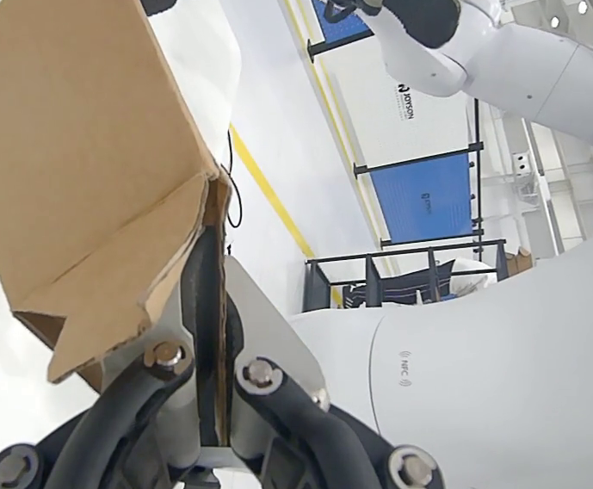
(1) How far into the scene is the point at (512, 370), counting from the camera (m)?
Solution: 0.40 m
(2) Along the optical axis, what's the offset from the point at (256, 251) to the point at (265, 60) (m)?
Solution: 0.52 m
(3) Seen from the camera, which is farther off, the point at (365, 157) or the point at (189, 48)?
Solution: The point at (365, 157)
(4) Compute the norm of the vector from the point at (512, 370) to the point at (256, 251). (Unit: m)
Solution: 1.69 m
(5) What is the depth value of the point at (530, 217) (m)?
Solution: 5.09 m
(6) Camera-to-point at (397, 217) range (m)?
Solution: 4.31 m
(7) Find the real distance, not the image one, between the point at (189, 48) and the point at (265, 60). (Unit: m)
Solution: 2.23 m
